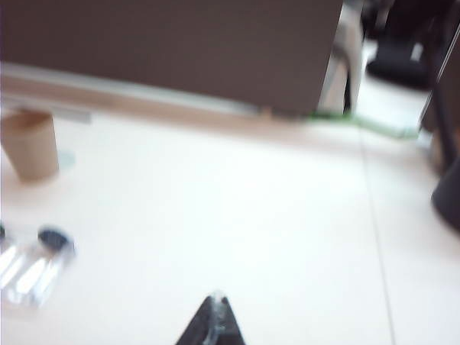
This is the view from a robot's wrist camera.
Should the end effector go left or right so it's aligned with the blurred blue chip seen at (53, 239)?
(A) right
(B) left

B

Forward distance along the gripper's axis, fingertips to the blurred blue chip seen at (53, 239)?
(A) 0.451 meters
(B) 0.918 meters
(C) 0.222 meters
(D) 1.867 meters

C

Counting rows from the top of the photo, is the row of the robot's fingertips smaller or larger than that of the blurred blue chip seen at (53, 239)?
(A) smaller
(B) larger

B

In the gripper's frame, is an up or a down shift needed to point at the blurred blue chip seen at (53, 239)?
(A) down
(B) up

A

